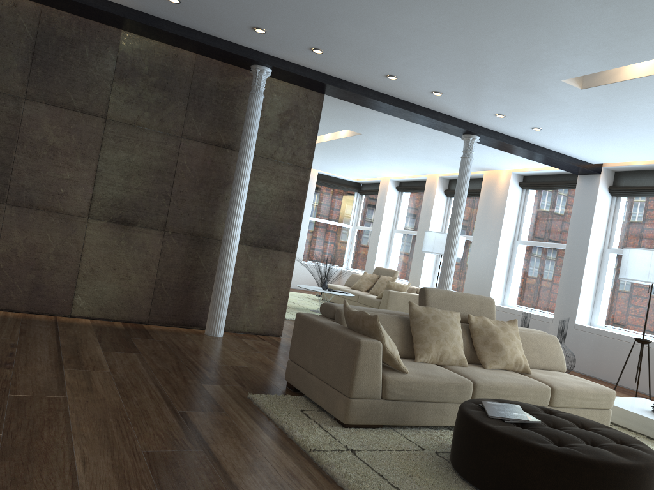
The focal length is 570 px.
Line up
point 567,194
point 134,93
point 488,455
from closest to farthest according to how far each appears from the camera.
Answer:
point 488,455 < point 134,93 < point 567,194

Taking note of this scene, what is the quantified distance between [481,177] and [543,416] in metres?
8.06

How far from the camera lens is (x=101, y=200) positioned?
5.66 meters

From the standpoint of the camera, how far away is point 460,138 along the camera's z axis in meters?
8.03

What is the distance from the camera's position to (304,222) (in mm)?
14110

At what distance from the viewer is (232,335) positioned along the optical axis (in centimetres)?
618

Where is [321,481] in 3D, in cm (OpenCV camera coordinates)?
(-3, 114, 273)

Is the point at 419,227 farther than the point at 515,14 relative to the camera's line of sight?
Yes

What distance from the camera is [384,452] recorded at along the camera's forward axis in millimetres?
3251

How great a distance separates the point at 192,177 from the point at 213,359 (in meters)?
2.11

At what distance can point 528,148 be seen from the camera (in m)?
7.60

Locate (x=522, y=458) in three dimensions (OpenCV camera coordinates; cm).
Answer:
(94, 103, 274)

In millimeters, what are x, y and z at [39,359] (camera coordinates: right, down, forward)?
(-2007, 800, 3952)

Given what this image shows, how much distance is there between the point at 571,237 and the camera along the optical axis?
28.0ft

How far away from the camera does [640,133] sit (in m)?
6.31

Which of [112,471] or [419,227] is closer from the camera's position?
[112,471]

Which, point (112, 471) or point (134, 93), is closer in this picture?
point (112, 471)

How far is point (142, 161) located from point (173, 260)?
3.52 ft

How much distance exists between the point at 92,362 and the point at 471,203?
8600 millimetres

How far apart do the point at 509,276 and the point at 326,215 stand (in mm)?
5946

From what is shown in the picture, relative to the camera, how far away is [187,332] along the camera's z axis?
5.94 metres

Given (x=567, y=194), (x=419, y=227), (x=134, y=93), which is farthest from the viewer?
(x=419, y=227)

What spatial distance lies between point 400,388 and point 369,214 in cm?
1108
